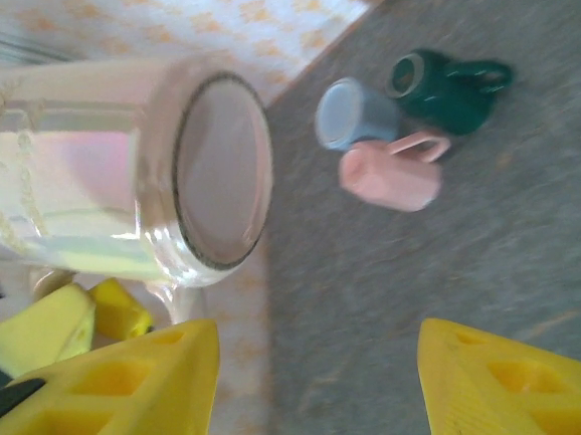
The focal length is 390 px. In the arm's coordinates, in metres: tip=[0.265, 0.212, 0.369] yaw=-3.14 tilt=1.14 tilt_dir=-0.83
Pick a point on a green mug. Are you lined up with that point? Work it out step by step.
Green mug: pixel (449, 83)
Where the gripper would land, going straight down: right of the image
Error right in the image ≈ -0.143 m
Error up in the image ≈ 0.234 m
Image right, in the arm's axes = (cos(yaw), sin(yaw)) = (cos(-3.14), sin(-3.14)) = (-1.000, -0.002)
Image up, in the arm's axes = (-sin(yaw), cos(yaw)) = (0.002, -1.000)
Move = error right × image right + error up × image up = -0.143 × (-1.000, -0.002) + 0.234 × (0.002, -1.000) = (0.143, -0.234) m
Target = tip + move = (0.265, 0.212) + (0.143, -0.234) = (0.408, -0.022) m
Length of the move = √(0.143² + (-0.234)²) = 0.274 m
Lined up (within 0.02 m)? 0.274 ≥ 0.02, so no
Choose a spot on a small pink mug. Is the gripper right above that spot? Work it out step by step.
Small pink mug: pixel (394, 174)
Where the gripper would land, going straight down: right of the image
Error right in the image ≈ -0.229 m
Error up in the image ≈ 0.157 m
Image right, in the arm's axes = (cos(yaw), sin(yaw)) = (cos(-3.14), sin(-3.14)) = (-1.000, -0.002)
Image up, in the arm's axes = (-sin(yaw), cos(yaw)) = (0.002, -1.000)
Move = error right × image right + error up × image up = -0.229 × (-1.000, -0.002) + 0.157 × (0.002, -1.000) = (0.229, -0.157) m
Target = tip + move = (0.265, 0.212) + (0.229, -0.157) = (0.494, 0.055) m
Length of the move = √(0.229² + (-0.157)²) = 0.278 m
Lined up (within 0.02 m)? 0.278 ≥ 0.02, so no
